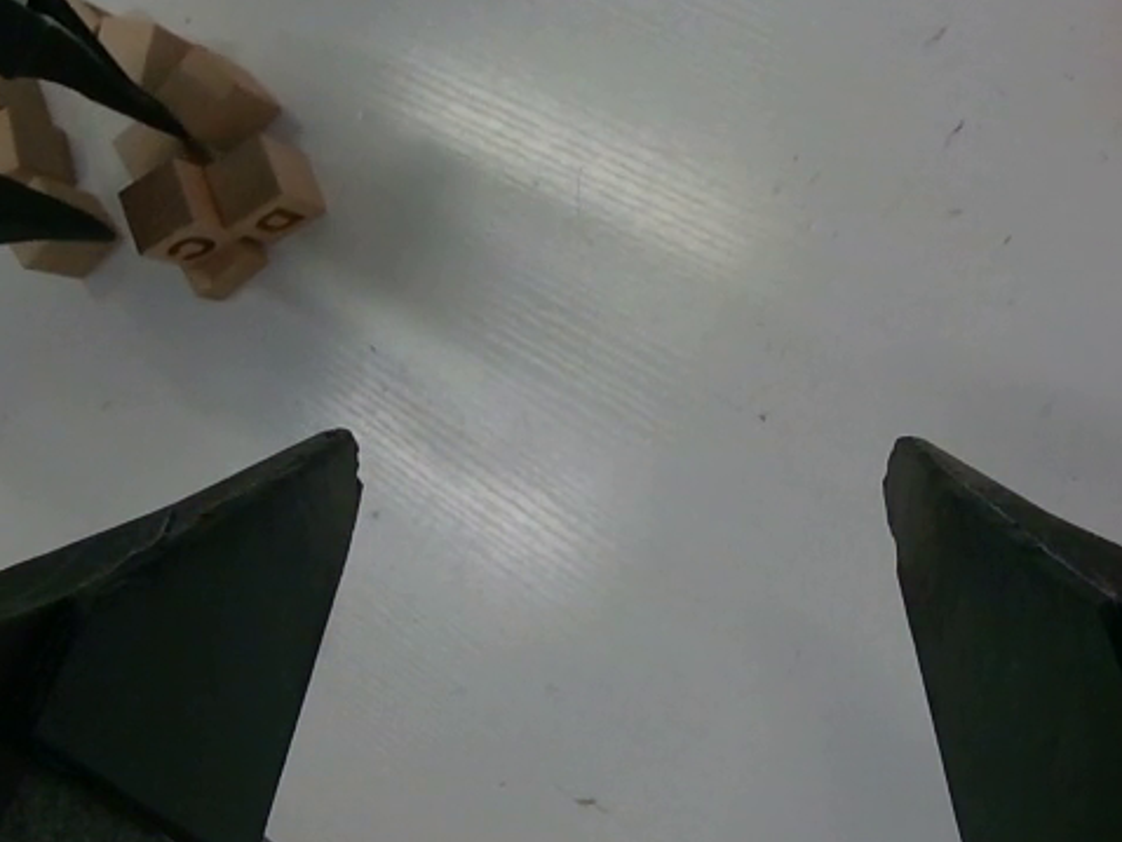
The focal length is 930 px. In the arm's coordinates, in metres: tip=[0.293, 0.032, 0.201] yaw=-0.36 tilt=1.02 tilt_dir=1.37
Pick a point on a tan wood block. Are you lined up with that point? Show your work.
Tan wood block: pixel (167, 205)
Going straight down, the gripper lands at: (781, 453)
Offset right in the picture ≈ -0.233 m
Offset up in the picture ≈ 0.097 m
Picture right, in the arm's axes = (cos(yaw), sin(yaw)) = (cos(-0.36), sin(-0.36)) = (0.936, -0.352)
Picture up, in the arm's axes = (-sin(yaw), cos(yaw)) = (0.352, 0.936)
Move = offset right × picture right + offset up × picture up = -0.233 × (0.936, -0.352) + 0.097 × (0.352, 0.936) = (-0.184, 0.173) m
Target = tip + move = (0.293, 0.032) + (-0.184, 0.173) = (0.109, 0.205) m
Distance to move = √((-0.184)² + 0.173²) = 0.253 m
Lined up (within 0.02 m)? 0.253 ≥ 0.02, so no
